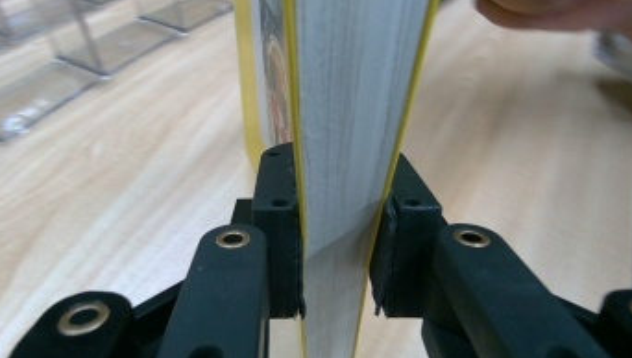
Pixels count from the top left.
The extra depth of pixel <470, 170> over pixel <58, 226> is 5 cm.
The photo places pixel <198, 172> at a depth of 22 cm.
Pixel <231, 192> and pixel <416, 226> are 15 cm apart.
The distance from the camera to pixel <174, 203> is 21 cm.
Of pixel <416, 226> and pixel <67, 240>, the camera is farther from pixel <67, 240>.
